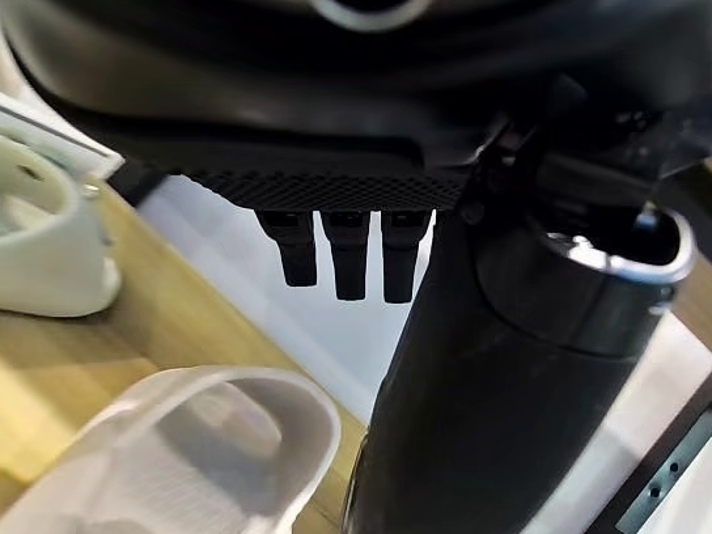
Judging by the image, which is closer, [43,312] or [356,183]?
[356,183]

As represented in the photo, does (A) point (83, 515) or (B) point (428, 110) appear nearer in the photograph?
(B) point (428, 110)

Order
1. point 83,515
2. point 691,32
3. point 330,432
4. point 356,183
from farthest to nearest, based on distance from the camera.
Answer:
point 330,432 > point 83,515 > point 356,183 > point 691,32

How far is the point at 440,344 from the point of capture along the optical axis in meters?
0.07

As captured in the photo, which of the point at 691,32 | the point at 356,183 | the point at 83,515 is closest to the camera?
the point at 691,32

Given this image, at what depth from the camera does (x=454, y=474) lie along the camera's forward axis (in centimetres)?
7.1

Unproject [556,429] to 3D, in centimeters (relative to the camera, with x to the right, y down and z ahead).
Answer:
(3.3, 2.7, 6.1)

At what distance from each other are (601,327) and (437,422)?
0.03m

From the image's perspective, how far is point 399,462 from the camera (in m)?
0.08

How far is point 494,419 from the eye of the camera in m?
0.06

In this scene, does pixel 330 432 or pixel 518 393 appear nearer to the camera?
pixel 518 393

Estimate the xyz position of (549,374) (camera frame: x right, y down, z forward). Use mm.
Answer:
(30, 17, 58)

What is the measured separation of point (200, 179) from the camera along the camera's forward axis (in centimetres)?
7.2

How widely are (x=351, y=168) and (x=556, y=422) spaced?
0.05 metres

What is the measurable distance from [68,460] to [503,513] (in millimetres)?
161

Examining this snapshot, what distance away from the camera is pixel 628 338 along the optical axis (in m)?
0.05

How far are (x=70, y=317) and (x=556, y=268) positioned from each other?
11.71 inches

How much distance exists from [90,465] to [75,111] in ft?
0.48

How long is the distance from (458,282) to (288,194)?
1.45 inches

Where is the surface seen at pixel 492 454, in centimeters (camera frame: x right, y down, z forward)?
(2.4, 3.3, 6.7)

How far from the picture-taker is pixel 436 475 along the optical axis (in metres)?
0.07

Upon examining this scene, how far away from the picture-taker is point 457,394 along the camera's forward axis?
65 millimetres

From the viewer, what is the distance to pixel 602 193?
0.170 feet
